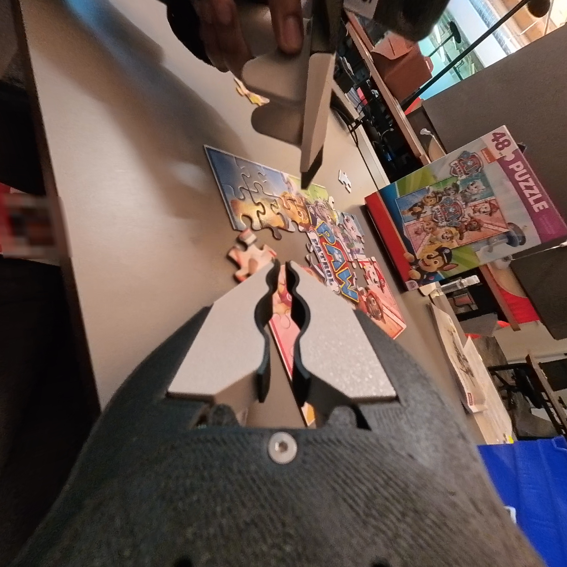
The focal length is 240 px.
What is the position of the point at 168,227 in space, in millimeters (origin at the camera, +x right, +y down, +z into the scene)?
(-72, -35, 148)

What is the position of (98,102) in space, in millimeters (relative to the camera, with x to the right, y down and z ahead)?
(-114, -112, 147)

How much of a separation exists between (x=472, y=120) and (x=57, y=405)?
628 millimetres

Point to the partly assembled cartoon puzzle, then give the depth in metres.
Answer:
[306,214], 0.276 metres

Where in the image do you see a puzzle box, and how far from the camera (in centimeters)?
(460, 214), 36.6 centimeters

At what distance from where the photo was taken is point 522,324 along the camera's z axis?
13.662ft

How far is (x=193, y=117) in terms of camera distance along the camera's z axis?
20.3 cm

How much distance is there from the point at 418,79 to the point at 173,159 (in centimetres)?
255.1

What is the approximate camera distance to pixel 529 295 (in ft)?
1.233

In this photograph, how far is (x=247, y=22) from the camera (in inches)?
6.70

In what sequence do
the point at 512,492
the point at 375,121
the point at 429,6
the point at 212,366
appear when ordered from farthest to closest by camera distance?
1. the point at 375,121
2. the point at 512,492
3. the point at 429,6
4. the point at 212,366

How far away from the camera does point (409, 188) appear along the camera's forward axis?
0.392 m

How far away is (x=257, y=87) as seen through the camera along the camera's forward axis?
6.04 inches

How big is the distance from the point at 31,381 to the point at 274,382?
4.59 inches

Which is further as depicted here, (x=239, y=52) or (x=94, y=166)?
(x=239, y=52)

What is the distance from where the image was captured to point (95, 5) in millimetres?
174

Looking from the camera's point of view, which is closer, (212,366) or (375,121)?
(212,366)

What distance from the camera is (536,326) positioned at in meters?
3.997

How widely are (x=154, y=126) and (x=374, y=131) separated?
2.126 meters
